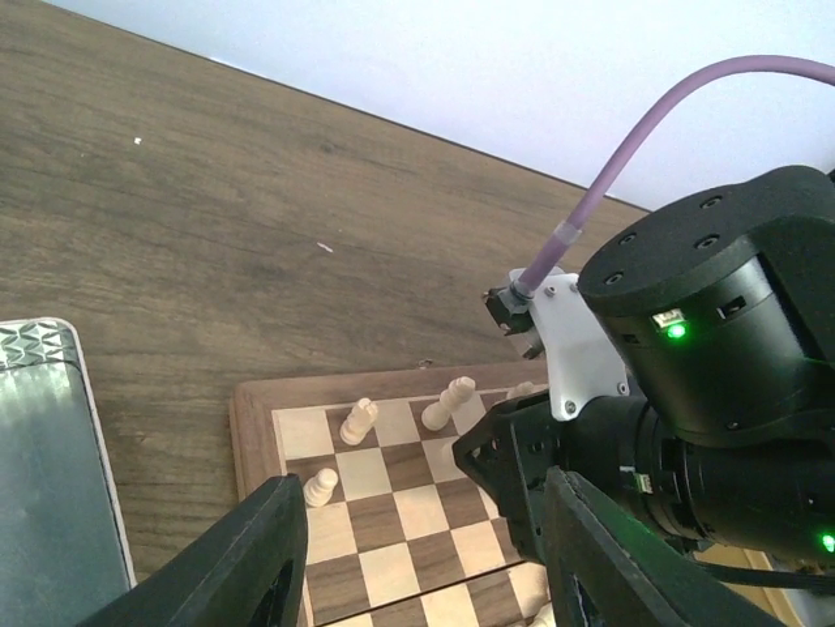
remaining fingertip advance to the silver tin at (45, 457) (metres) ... 0.14
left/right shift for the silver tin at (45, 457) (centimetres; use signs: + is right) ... -20
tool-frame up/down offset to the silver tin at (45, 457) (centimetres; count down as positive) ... 11
